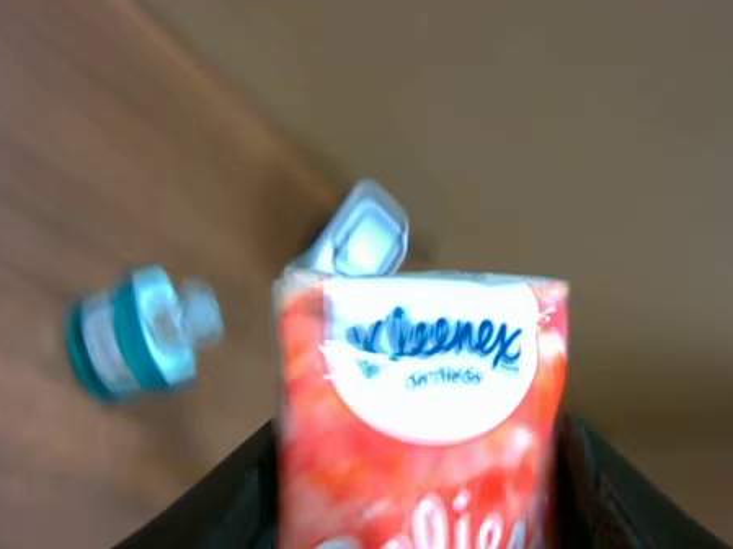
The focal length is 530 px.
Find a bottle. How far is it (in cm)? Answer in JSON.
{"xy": [142, 325], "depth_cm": 31.4}
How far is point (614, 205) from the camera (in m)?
0.593
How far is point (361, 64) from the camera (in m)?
0.527
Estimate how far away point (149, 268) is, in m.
0.462
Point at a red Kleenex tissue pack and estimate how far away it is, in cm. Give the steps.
Location: (422, 353)
Edge pixels: (281, 410), (557, 410)
Apparent size = 557 - 281 = 276 px
True size: about 4.1 cm
Distance from the camera = focal length * true size / apparent size = 530 * 4.1 / 276 = 7.9 cm
